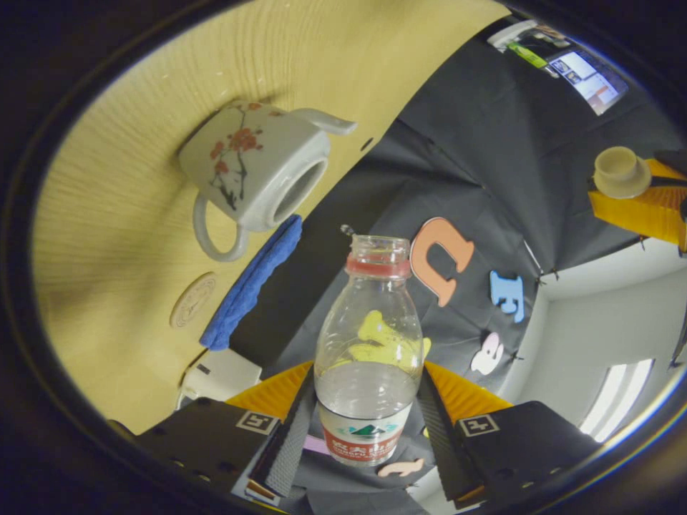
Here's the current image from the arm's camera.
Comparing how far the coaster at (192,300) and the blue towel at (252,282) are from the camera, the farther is the blue towel.
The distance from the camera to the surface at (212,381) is 378 millimeters.
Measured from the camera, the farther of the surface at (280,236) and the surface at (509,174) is the surface at (509,174).
